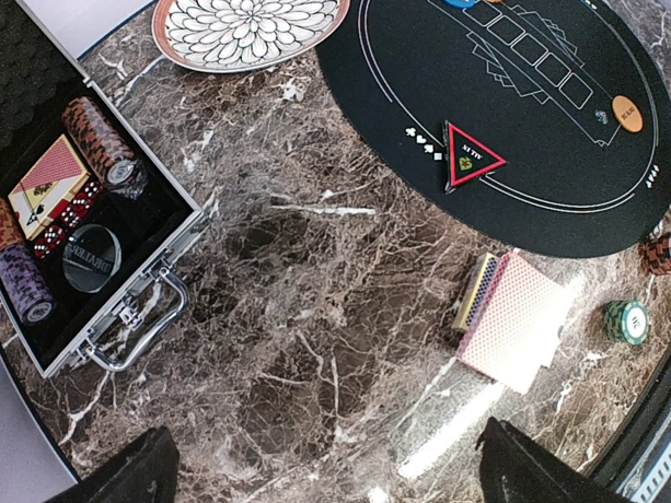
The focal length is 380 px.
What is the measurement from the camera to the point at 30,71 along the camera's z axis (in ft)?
0.762

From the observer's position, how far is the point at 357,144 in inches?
12.56

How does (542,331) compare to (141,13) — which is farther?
(141,13)

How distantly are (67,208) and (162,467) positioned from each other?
11.70 inches

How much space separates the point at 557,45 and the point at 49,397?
0.673 meters

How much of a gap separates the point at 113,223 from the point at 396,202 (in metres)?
0.247

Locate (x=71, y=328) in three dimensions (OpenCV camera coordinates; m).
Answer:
(-0.213, 0.063, 0.248)

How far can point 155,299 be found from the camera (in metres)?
0.288

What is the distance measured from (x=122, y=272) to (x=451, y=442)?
0.969ft

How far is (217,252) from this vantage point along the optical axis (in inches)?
11.71

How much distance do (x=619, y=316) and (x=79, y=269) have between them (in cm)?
48.2

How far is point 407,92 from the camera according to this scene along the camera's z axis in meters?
0.330

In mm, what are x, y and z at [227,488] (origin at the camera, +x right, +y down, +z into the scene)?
(-87, 194, 257)

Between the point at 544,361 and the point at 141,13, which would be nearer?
the point at 544,361

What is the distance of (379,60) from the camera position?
0.338 metres

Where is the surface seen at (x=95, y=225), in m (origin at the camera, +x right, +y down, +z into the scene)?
(-0.213, -0.023, 0.288)

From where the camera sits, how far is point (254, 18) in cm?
34.0

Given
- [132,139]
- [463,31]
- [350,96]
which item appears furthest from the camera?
[463,31]

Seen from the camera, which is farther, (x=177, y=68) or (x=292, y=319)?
(x=177, y=68)

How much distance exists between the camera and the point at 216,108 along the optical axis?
1.068 feet

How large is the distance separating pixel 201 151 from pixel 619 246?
41.4 cm

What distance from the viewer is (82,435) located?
25.9 centimetres

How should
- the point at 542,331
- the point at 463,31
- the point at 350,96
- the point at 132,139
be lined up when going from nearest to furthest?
the point at 542,331
the point at 132,139
the point at 350,96
the point at 463,31
